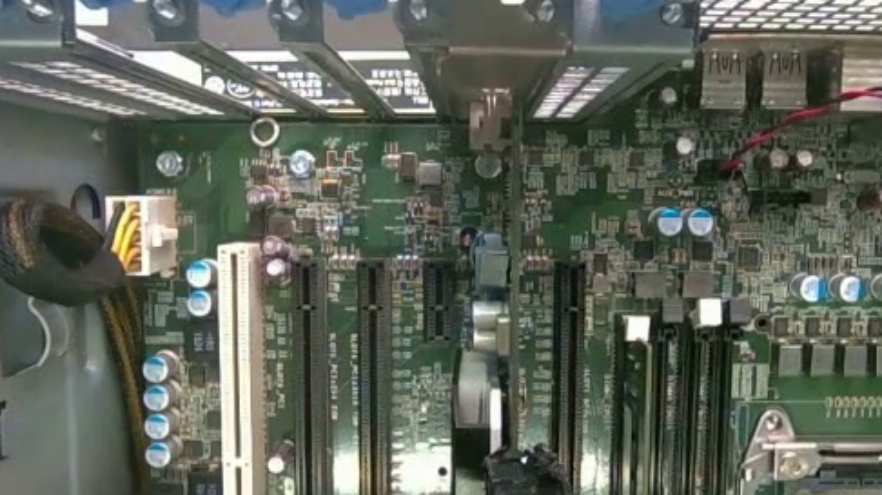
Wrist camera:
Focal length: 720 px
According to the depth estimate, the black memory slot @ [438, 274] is 9 inches from the camera.
